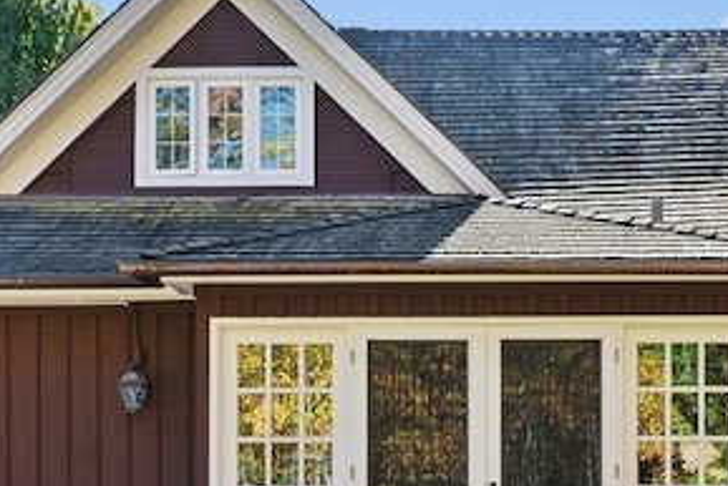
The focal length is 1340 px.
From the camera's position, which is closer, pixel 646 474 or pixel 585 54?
pixel 646 474

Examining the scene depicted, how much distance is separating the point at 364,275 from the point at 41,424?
2.95 meters

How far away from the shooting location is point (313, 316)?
8.94m

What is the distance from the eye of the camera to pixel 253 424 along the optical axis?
360 inches

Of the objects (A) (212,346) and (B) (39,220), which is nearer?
(A) (212,346)

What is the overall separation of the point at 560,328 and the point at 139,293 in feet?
9.82

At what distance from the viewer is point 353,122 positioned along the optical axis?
10832mm

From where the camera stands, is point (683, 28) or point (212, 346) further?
point (683, 28)

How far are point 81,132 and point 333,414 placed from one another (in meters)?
3.56

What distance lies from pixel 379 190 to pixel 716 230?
2.67m

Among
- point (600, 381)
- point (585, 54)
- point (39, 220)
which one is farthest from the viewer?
point (585, 54)

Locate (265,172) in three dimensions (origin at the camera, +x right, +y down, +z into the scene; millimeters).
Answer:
(-775, -556, 10890)

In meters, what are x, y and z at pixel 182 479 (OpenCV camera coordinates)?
(-1.31, 1.72, 9.78)

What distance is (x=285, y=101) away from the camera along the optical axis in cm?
1094

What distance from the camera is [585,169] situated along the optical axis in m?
11.5

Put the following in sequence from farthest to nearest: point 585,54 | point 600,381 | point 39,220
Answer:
point 585,54 > point 39,220 > point 600,381

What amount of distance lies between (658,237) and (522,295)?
0.98m

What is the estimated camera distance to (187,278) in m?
8.71

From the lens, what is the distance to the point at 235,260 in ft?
28.0

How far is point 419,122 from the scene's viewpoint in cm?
1054

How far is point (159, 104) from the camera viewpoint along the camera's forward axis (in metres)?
11.1

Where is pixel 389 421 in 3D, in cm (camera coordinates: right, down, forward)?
(17, 118, 884)

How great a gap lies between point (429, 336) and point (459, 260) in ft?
2.33
